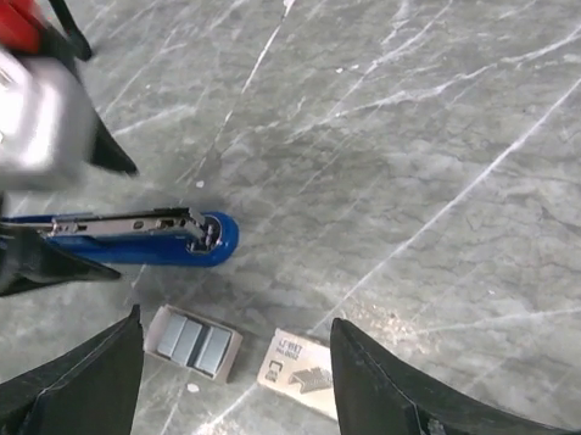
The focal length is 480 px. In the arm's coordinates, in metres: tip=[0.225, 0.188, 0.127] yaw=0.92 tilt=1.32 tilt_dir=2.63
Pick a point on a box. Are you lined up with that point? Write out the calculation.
Box: pixel (295, 369)
Going straight down, the gripper lands at: (351, 388)
Offset right in the image ~ -0.022 m
Offset up in the image ~ 0.008 m
Image right, in the arm's axes = (cos(yaw), sin(yaw)) = (cos(0.92), sin(0.92)) = (0.606, 0.796)
Image up, in the arm's axes = (-sin(yaw), cos(yaw)) = (-0.796, 0.606)
Move = offset right * image right + offset up * image up = -0.022 * (0.606, 0.796) + 0.008 * (-0.796, 0.606) = (-0.020, -0.013) m
Target = tip + move = (0.225, 0.188) + (-0.020, -0.013) = (0.205, 0.175) m
Length of the move = sqrt((-0.020)**2 + (-0.013)**2) = 0.024 m
Lined up (within 0.02 m)? 0.024 >= 0.02, so no
